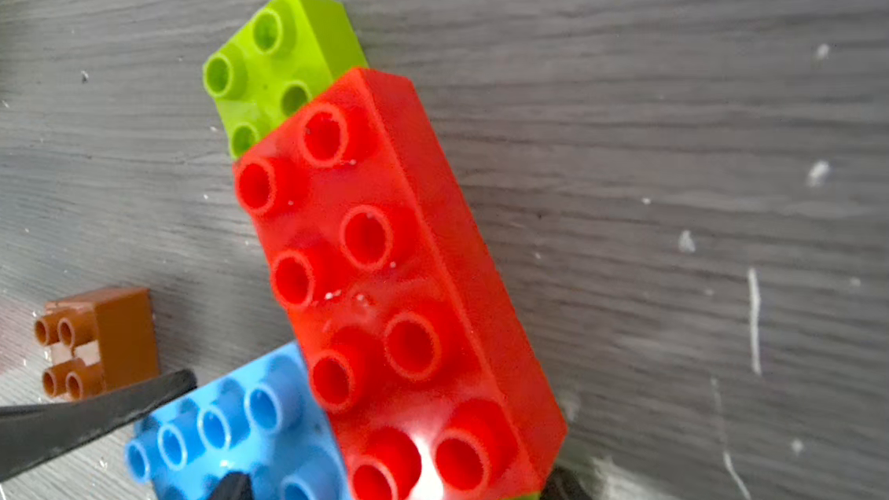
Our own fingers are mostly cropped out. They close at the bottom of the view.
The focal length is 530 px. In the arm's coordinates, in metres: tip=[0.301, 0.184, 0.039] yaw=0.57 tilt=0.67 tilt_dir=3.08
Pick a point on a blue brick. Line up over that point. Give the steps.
Blue brick: at (247, 425)
Going straight down, the gripper lands at: (408, 493)
Offset right in the picture ≈ -0.031 m
Offset up in the picture ≈ 0.007 m
Picture right, in the arm's axes = (cos(yaw), sin(yaw)) = (cos(0.57), sin(0.57)) = (0.842, 0.540)
Picture up, in the arm's axes = (-sin(yaw), cos(yaw)) = (-0.540, 0.842)
Move = offset right × picture right + offset up × picture up = -0.031 × (0.842, 0.540) + 0.007 × (-0.540, 0.842) = (-0.030, -0.011) m
Goal = tip + move = (0.301, 0.184) + (-0.030, -0.011) = (0.271, 0.173) m
Distance to move = √((-0.030)² + (-0.011)²) = 0.032 m
Already lined up (within 0.02 m)? 0.032 ≥ 0.02, so no
